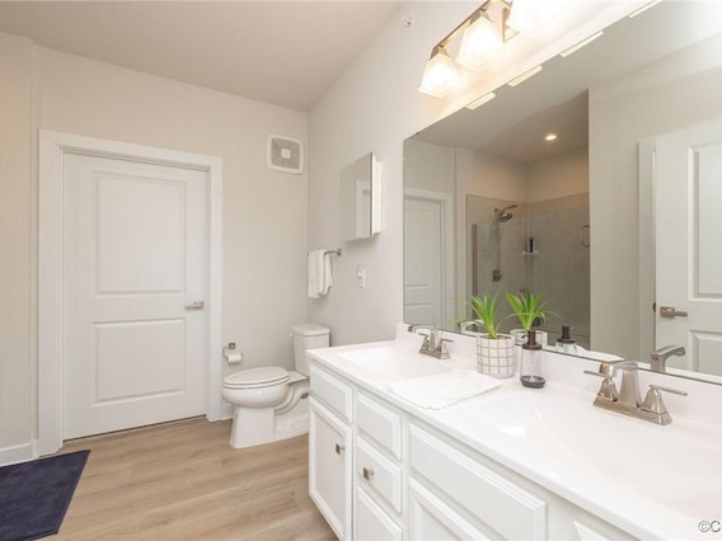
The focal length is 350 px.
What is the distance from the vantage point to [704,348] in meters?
0.80

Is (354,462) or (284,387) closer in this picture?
(354,462)

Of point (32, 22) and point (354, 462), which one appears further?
point (32, 22)

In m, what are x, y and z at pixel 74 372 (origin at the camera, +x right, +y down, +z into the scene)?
(-1.90, 0.68, 2.35)

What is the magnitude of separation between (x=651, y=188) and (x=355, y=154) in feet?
5.43

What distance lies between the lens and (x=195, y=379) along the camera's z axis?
2673 millimetres

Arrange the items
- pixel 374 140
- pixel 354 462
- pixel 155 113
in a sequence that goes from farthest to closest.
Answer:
pixel 155 113
pixel 374 140
pixel 354 462

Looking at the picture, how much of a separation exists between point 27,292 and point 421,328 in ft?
7.57

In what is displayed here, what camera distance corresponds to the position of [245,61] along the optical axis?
7.52ft

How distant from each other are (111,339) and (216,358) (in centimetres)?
70

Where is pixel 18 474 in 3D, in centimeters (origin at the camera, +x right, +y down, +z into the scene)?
(-186, 111, 194)

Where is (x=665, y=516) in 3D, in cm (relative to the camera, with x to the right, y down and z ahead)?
(43, 35, 48)

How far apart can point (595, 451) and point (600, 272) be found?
50cm

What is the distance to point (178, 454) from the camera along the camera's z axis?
2.16m

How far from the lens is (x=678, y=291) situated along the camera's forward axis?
86cm

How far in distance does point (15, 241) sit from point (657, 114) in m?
3.04

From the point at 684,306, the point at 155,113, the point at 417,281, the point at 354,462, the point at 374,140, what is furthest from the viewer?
the point at 155,113

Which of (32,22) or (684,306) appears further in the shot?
(32,22)

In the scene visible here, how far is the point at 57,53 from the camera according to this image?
7.31 ft

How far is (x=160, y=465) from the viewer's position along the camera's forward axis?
203 cm

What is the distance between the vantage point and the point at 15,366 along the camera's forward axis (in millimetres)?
2058

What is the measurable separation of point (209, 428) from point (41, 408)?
97 cm

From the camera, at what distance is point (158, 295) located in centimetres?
257
